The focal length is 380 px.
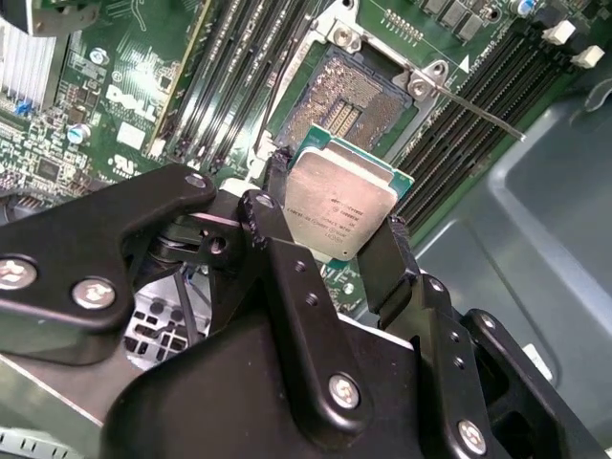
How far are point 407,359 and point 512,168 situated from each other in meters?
0.166

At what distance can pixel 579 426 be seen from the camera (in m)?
0.088

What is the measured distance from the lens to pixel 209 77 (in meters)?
0.189

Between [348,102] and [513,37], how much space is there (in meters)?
0.083

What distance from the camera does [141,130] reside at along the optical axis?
20.8cm

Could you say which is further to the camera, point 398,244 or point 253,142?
point 253,142

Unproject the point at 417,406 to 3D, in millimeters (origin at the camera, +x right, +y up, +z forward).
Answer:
(23, -37, 77)

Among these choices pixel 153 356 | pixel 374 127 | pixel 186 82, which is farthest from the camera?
pixel 153 356

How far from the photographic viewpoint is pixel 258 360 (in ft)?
0.225

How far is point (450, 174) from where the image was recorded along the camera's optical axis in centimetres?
21.9

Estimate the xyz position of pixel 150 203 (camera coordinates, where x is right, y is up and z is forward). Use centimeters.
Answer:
(-3.6, 0.6, 8.8)

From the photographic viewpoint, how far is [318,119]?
0.201 m

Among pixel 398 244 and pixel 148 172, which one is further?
pixel 398 244

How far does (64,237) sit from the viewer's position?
6.7 cm

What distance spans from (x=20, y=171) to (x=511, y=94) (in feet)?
0.911

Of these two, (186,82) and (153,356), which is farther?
(153,356)

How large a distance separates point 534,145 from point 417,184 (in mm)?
65

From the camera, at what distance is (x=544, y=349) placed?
14.8 cm

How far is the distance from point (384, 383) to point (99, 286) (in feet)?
0.190

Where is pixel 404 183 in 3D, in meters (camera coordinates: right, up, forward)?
(0.039, 0.017, 0.148)

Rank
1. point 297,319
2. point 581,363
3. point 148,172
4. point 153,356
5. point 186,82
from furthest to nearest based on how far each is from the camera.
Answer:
point 153,356
point 186,82
point 581,363
point 148,172
point 297,319

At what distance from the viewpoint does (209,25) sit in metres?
0.167

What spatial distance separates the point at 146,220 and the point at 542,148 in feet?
0.665
